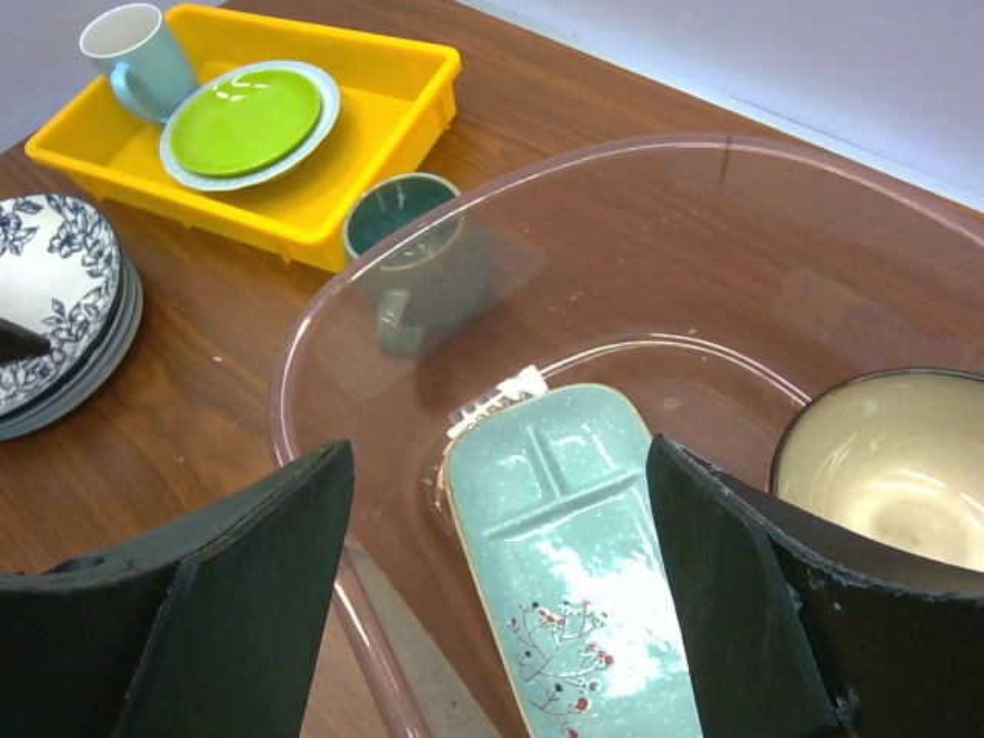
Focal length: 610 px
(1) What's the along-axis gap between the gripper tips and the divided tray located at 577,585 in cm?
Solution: 5.6 centimeters along the approach axis.
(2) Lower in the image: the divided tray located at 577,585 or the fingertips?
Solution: In the image, the divided tray located at 577,585 appears lower than the fingertips.
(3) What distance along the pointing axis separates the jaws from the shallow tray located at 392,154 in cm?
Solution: 38.7 centimeters more.
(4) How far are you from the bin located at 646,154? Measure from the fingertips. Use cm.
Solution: About 24.2 centimeters.
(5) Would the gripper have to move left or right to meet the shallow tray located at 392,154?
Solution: That's left.
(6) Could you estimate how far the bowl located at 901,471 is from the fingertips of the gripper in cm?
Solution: Distance is 24.8 centimeters.
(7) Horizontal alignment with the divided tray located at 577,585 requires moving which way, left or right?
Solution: From what I can see, right.
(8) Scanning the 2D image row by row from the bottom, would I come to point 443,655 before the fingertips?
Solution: Yes.
